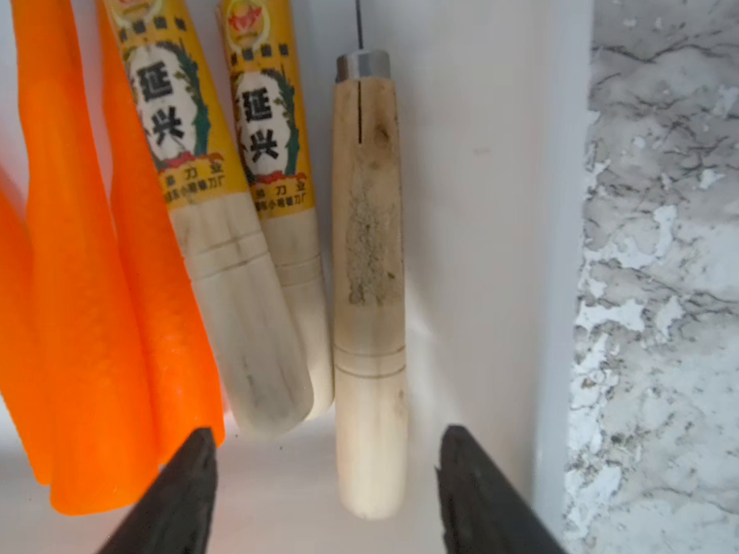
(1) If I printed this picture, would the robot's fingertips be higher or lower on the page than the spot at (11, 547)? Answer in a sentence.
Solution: In the picture, the robot's fingertips appear higher than the spot at (11, 547).
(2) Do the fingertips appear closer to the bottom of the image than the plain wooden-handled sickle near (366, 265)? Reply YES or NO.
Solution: YES.
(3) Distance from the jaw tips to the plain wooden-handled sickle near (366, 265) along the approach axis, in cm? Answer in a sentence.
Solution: Looking down the gripper's axis, the fingertips are behind the plain wooden-handled sickle near (366, 265) by 3.9 cm.
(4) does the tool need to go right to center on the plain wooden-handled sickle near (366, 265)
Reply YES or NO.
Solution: YES
